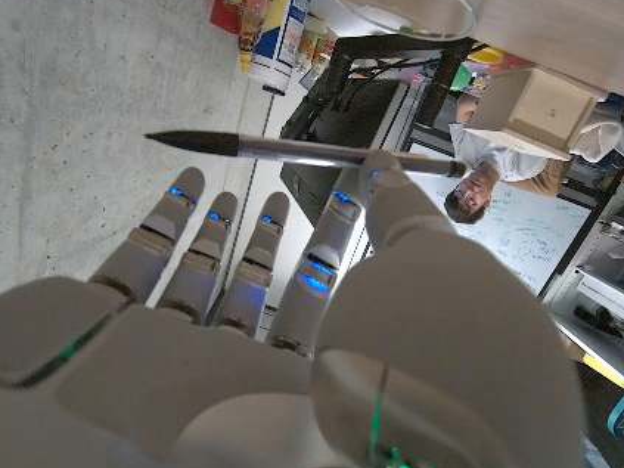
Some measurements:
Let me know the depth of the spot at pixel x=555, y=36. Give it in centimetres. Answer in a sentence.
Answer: Its depth is about 43.5 centimetres.
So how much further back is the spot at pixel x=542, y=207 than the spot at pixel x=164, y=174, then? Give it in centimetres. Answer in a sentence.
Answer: The spot at pixel x=542, y=207 is farther by 123.2 centimetres.
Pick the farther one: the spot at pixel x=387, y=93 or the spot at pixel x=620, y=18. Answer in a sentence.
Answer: It's the spot at pixel x=387, y=93.
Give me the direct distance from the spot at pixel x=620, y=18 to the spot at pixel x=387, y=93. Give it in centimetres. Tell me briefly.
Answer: ~42.1 centimetres
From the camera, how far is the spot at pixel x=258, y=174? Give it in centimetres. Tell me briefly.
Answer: Depth: 241.2 centimetres.
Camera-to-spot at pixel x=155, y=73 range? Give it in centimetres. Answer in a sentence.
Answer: The spot at pixel x=155, y=73 sits about 67.6 centimetres away.
